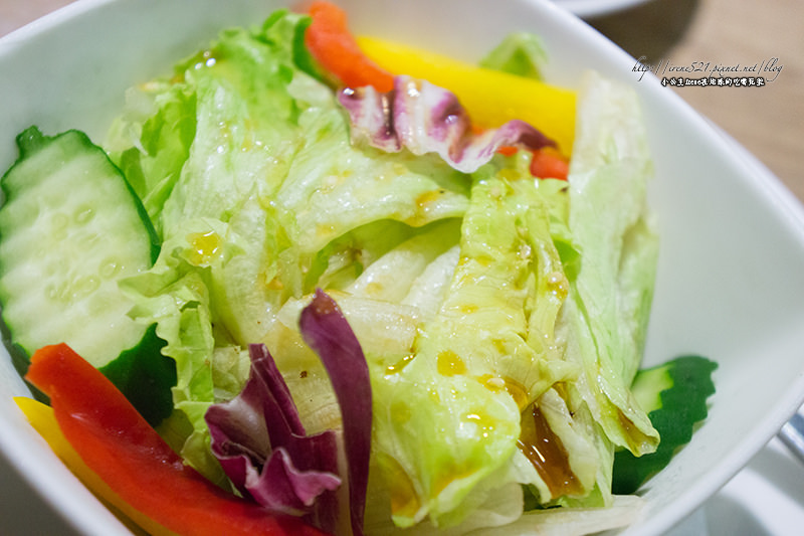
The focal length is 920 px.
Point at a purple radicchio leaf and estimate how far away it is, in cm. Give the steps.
Location: (430, 124)
Edges: (340, 102), (555, 146)
Size in the image = sqrt((555 - 340)^2 + (146 - 102)^2) = 219 px
True size: about 5.1 cm
Depth = focal length * true size / size in the image = 920 * 5.1 / 219 = 21.4 cm
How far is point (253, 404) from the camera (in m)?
0.161
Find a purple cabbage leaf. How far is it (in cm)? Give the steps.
Location: (281, 433)
Edges: (281, 512), (326, 295)
Size in the image = sqrt((326 - 281)^2 + (512 - 295)^2) = 222 px
True size: about 3.8 cm
Depth = focal length * true size / size in the image = 920 * 3.8 / 222 = 15.7 cm
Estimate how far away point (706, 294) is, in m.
0.213
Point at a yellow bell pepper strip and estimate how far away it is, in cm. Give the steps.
Location: (483, 91)
Edges: (357, 40), (574, 125)
Size in the image = sqrt((574 - 357)^2 + (125 - 40)^2) = 233 px
True size: about 6.0 cm
Depth = focal length * true size / size in the image = 920 * 6.0 / 233 = 23.7 cm
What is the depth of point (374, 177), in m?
0.202
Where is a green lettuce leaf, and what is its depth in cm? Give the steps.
Location: (611, 259)
Edges: (608, 81), (614, 443)
Size in the image = sqrt((614 - 608)^2 + (443 - 81)^2) = 362 px
True size: about 8.4 cm
Depth = focal length * true size / size in the image = 920 * 8.4 / 362 = 21.3 cm
